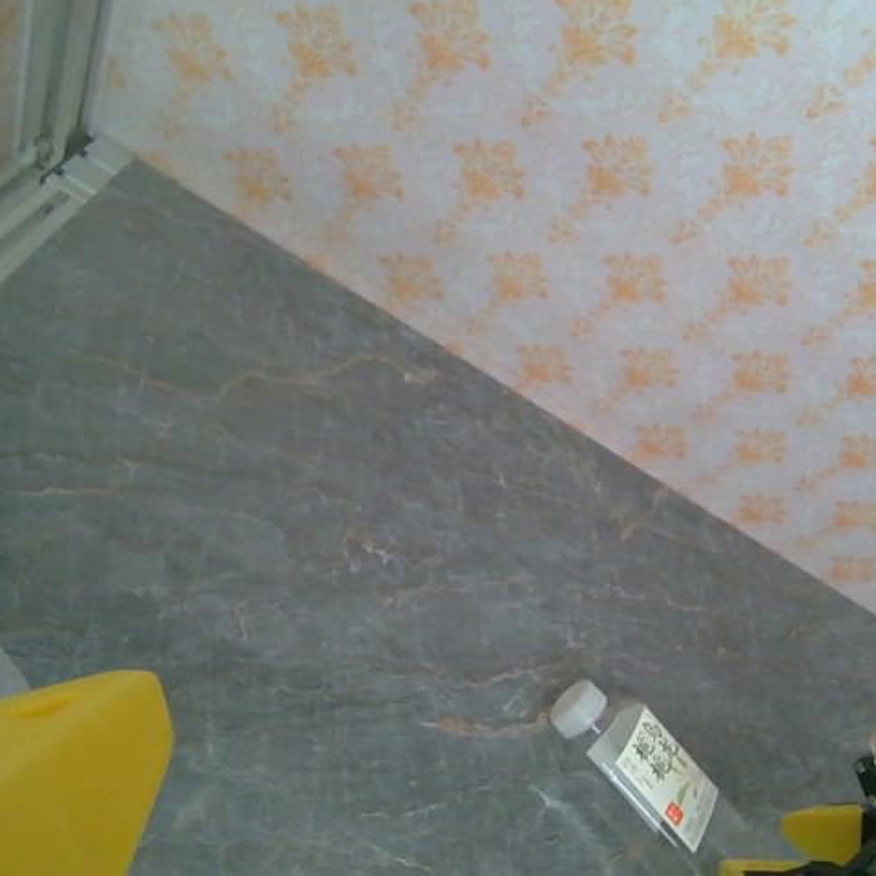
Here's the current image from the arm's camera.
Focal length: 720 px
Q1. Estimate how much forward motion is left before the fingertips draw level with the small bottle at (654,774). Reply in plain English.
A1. The approach depth from the fingertips to the small bottle at (654,774) is about 27.2 cm.

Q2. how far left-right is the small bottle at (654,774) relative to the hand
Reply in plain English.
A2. In the left-right direction, the small bottle at (654,774) is displaced from the claw by 9.1 cm right.

